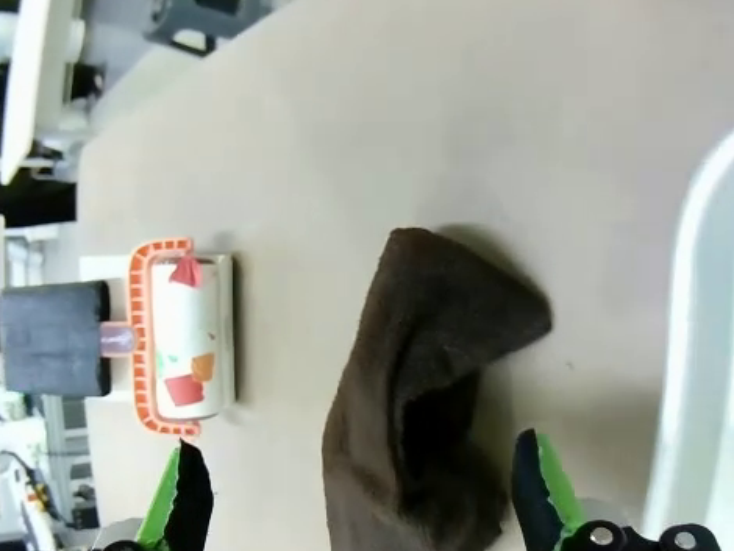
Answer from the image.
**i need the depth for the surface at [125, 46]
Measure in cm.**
309.7 cm

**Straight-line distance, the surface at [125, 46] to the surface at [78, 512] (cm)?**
266.7 cm

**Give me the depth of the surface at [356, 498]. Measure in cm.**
20.5 cm

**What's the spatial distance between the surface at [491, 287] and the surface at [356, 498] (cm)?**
9.4 cm

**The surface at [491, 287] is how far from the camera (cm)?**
21.2 cm

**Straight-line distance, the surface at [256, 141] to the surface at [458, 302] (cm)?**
21.4 cm

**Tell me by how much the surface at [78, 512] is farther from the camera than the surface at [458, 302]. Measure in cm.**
158.4 cm

